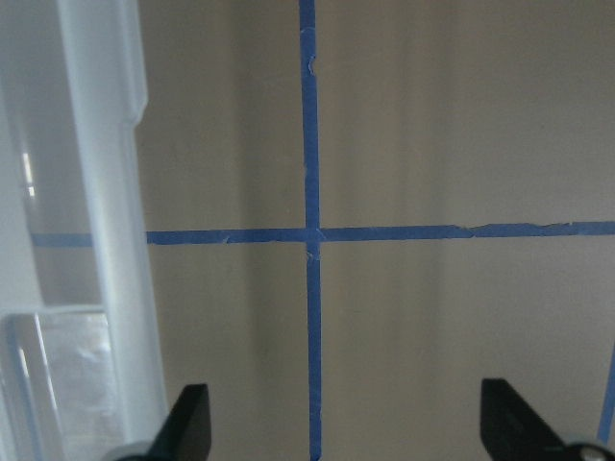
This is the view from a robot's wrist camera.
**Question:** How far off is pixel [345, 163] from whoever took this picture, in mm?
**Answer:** 306 mm.

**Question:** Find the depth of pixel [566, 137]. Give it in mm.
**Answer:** 304 mm.

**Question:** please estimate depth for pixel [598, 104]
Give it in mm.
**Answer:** 299 mm.

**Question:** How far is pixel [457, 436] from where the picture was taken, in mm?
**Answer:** 367 mm.

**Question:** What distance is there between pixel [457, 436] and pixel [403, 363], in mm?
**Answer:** 84 mm.

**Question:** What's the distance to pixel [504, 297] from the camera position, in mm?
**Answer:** 334 mm.

